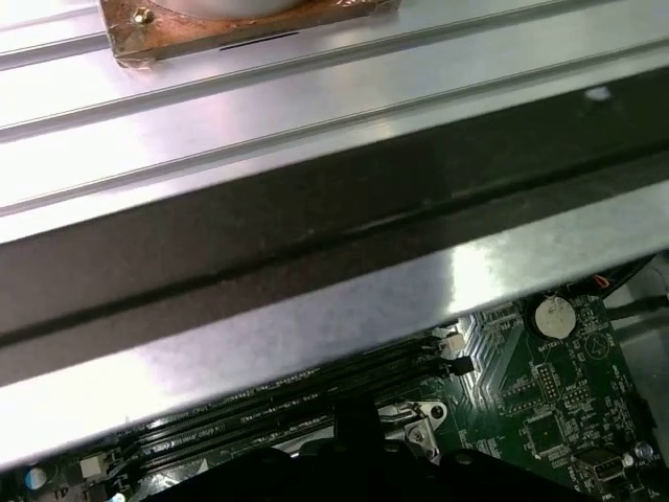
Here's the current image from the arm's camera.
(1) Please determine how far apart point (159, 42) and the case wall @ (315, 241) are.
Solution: 9 inches
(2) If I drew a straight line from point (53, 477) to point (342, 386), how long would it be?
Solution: 5 inches
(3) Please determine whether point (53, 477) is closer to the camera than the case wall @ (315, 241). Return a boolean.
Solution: false
